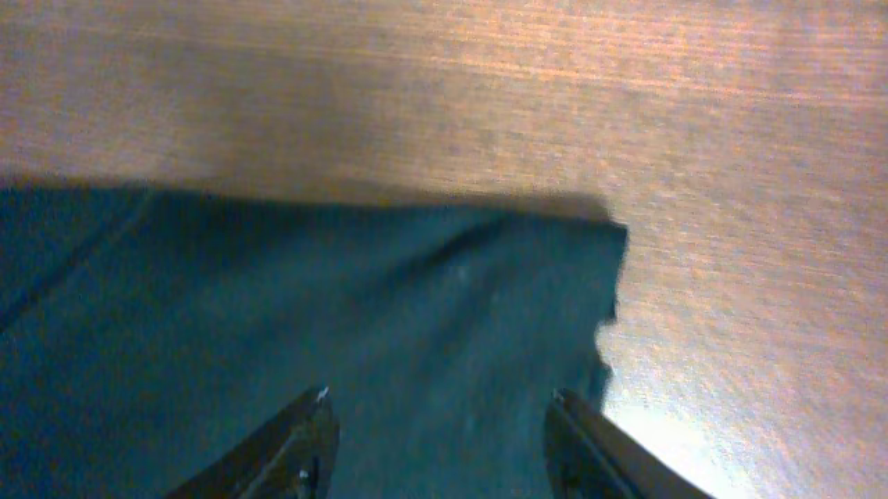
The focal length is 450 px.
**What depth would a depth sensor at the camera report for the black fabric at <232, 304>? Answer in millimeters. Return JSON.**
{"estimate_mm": 192}

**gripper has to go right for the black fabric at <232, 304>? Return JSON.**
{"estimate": false}

